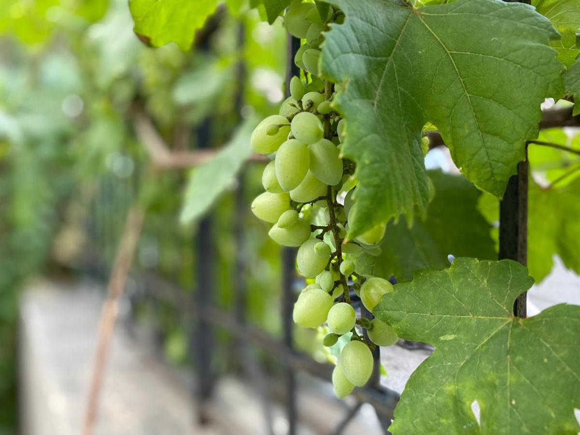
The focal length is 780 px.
farther of the large green leaf @ [434, 234] and the point at [473, 301] ... the large green leaf @ [434, 234]
Distance (the point at [498, 295], the large green leaf @ [434, 234]) ... 7.4 cm
the vertical metal bar @ [515, 225] distance from lens ... 32.4 cm
